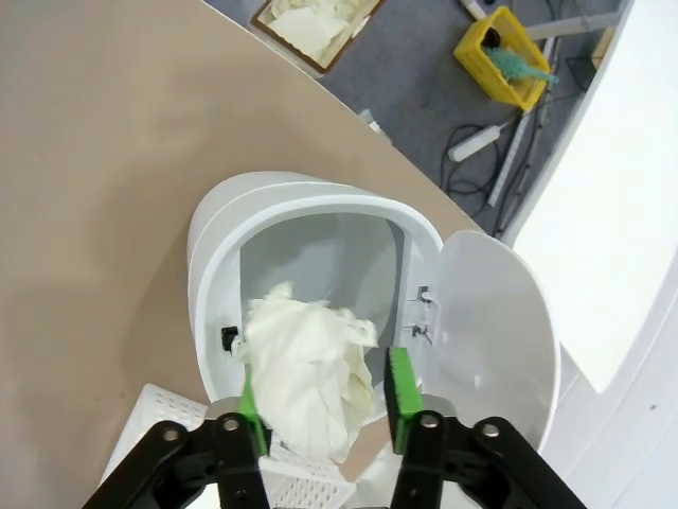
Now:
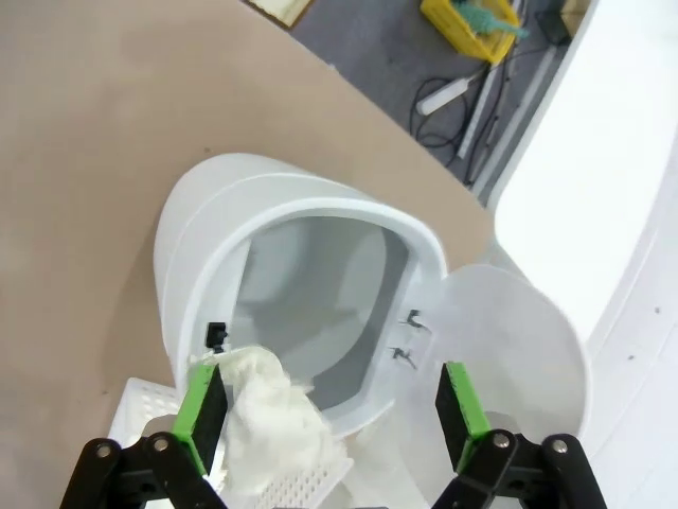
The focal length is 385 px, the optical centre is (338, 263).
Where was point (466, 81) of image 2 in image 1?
[498, 128]
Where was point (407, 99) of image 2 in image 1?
[439, 145]
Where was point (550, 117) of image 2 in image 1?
[569, 159]
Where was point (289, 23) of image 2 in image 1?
[325, 65]
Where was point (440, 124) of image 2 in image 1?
[471, 171]
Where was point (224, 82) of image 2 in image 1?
[253, 115]
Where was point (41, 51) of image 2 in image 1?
[89, 73]
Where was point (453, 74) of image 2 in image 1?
[486, 121]
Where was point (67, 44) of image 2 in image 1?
[113, 69]
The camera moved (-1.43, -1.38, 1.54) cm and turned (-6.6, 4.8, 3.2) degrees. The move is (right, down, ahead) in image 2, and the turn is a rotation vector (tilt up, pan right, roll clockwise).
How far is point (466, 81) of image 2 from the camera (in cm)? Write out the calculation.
Same point in image 1: (498, 128)
Lens distortion: too large to triangulate
Depth by eye ≈ 137.9 cm
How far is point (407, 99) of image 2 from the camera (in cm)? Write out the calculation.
Same point in image 1: (439, 145)
Lens distortion: too large to triangulate
Depth by eye ≈ 129.5 cm
